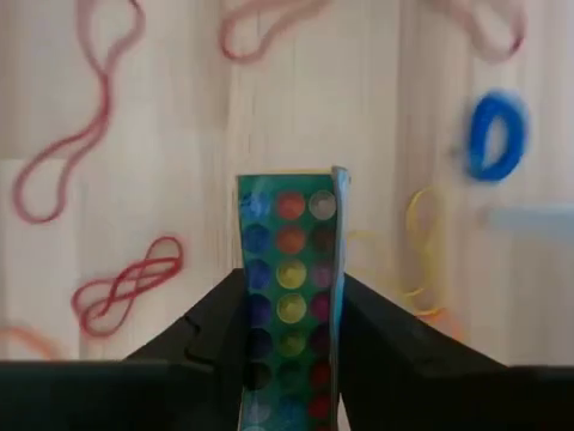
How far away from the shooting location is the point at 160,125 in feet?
0.766

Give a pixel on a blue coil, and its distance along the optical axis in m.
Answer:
(499, 134), 0.272 m

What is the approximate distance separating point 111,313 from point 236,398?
184mm

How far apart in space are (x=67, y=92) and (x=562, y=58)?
329 mm

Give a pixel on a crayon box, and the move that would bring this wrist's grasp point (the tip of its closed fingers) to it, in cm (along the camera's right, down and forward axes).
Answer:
(287,256), offset (-0.2, -1.0, -2.1)

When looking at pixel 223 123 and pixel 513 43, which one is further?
pixel 513 43

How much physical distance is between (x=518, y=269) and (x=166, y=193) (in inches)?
9.67

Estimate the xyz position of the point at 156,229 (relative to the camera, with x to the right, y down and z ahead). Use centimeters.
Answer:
(-8.2, 0.9, 23.6)

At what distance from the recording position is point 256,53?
0.242 metres

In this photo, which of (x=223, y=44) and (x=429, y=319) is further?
(x=429, y=319)

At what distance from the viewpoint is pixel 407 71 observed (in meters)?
0.261

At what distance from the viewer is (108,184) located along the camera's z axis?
229 mm

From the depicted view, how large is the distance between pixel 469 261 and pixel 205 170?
0.620 feet

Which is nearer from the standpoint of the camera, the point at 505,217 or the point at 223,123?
the point at 223,123

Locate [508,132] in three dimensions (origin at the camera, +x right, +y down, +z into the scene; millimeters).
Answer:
(150, -56, 273)

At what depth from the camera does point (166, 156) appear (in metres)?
0.235

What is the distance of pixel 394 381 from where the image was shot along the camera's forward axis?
66 millimetres

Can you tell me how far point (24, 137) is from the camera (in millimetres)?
220

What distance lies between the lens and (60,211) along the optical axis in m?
0.225
